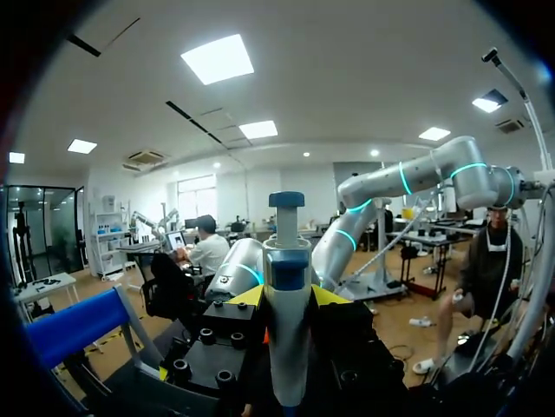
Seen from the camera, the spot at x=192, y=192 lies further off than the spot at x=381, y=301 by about 3.64m.
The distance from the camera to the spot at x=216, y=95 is 1.78m.
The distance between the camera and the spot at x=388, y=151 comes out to 4.08m.
